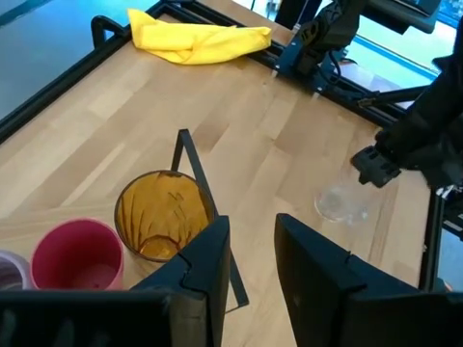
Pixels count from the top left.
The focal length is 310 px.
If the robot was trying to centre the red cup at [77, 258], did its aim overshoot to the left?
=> no
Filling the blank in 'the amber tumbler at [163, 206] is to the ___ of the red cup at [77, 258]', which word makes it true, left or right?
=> right
